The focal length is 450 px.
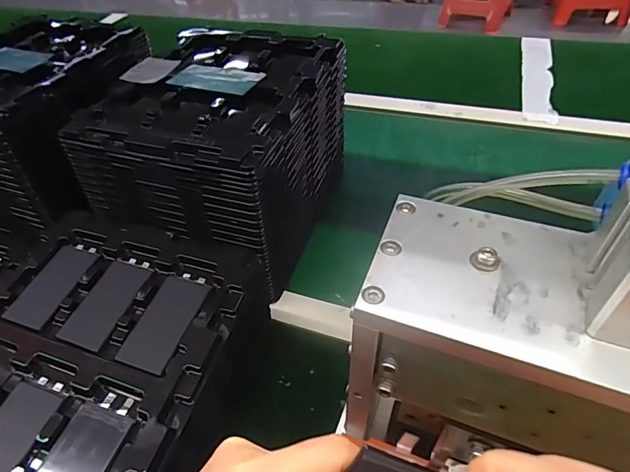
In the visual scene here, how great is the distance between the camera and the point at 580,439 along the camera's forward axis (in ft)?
0.675

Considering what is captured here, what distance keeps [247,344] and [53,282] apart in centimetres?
18.0

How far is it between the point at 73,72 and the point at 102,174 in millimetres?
156

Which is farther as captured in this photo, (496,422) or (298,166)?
(298,166)

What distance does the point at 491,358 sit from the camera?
190 millimetres

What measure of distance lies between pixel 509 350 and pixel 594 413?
0.142ft

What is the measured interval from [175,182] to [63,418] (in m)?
0.214

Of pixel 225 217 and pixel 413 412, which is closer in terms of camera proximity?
pixel 413 412

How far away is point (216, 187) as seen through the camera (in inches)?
15.67

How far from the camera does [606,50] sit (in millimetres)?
859

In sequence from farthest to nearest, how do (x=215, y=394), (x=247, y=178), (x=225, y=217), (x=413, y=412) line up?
(x=225, y=217) > (x=247, y=178) > (x=215, y=394) > (x=413, y=412)

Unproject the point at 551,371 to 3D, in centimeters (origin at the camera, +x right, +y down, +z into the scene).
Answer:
(9.0, 5.2, 18.2)

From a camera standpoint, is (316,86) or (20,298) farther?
(316,86)

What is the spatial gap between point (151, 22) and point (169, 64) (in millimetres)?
761

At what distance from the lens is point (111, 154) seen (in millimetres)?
414

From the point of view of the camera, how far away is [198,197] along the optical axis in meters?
0.410

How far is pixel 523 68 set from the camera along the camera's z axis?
2.735ft

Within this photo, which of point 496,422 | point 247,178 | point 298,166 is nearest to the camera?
point 496,422

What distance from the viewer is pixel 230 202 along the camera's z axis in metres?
0.403

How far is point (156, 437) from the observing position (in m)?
0.281

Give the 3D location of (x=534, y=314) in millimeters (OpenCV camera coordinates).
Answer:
(89, 32, 194)

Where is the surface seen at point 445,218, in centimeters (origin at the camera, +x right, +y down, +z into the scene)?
(6.4, -0.9, 23.3)

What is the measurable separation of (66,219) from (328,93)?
1.038 ft
